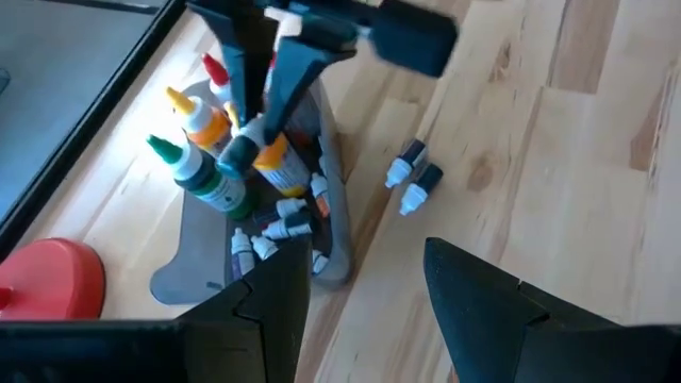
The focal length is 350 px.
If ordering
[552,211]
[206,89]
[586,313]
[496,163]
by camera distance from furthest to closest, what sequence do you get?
[206,89] → [496,163] → [552,211] → [586,313]

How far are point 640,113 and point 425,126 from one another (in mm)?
170

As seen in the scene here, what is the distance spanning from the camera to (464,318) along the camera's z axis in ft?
0.262

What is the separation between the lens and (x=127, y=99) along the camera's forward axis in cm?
46.6

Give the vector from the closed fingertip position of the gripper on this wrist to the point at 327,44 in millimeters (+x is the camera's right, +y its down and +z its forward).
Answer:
(-18, -98, 72)

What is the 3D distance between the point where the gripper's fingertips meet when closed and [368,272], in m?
0.180

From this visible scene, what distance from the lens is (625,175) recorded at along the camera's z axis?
26.0 centimetres

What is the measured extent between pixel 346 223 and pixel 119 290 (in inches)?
9.63

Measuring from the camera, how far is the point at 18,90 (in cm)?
218.2

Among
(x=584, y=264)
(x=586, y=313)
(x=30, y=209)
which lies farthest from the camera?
(x=30, y=209)

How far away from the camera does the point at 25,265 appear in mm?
356

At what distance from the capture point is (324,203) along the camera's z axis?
304 mm

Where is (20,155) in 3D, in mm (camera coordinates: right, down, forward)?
(-1805, -215, 1912)

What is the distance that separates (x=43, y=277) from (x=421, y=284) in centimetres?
37.2

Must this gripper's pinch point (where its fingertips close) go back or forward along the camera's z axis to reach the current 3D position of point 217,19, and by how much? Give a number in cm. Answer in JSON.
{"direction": "forward", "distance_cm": 6.9}

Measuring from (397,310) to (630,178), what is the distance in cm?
20.3

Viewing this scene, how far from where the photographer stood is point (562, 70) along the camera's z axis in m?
0.308

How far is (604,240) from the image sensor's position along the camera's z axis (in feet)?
0.806

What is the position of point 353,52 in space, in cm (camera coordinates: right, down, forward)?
(0.6, -7.7, 18.7)

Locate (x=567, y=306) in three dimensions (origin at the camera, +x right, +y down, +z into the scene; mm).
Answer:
(42, 21, 64)

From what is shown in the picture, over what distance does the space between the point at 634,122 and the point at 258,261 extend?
0.328m

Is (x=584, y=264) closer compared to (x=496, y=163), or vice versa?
(x=584, y=264)

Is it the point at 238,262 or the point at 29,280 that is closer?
the point at 238,262

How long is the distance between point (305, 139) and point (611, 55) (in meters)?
0.282

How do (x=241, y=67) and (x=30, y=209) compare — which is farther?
(x=30, y=209)

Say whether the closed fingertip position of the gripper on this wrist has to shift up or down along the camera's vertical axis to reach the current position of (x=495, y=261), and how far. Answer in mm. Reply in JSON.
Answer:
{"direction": "down", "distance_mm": 32}

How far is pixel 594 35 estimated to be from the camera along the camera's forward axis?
31.3cm
